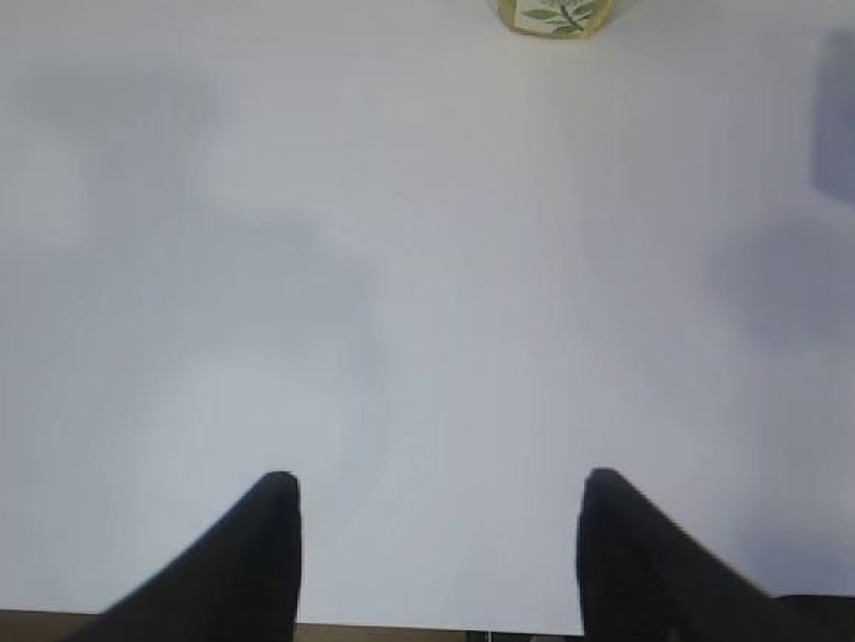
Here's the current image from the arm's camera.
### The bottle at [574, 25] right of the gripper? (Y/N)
Y

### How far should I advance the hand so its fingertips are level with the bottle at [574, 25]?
Around 0.312 m

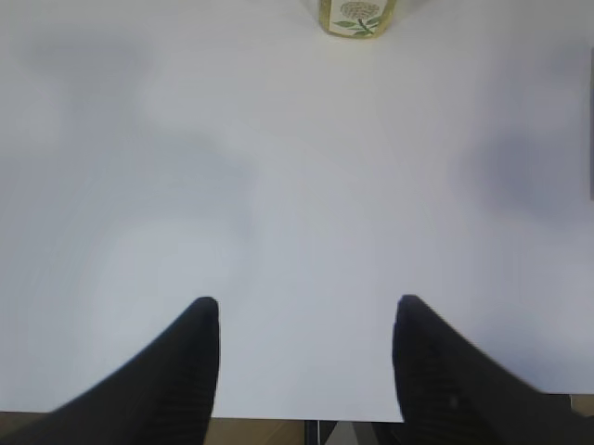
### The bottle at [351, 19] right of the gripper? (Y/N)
Y

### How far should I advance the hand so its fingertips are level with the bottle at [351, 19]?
Around 0.285 m

